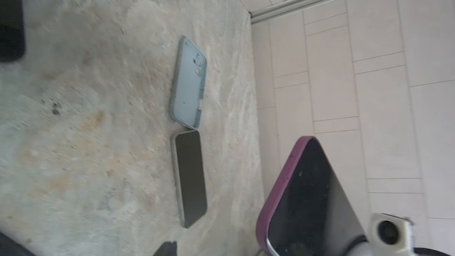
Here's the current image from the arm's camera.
Going by the picture alone, is the grey-edged phone up or down from the blue-grey case near (189, 83)? One word. Answer: down
If the robot moves its gripper to the left, does the gripper head away from the grey-edged phone? (Y/N) Answer: N
As the picture shows it, must the blue-grey case near (189, 83) be moved right or left so that it lines up with the unmoving gripper? Answer: right
Moving the gripper 10cm ahead, are its fingertips left short of the grey-edged phone? (Y/N) Answer: Y
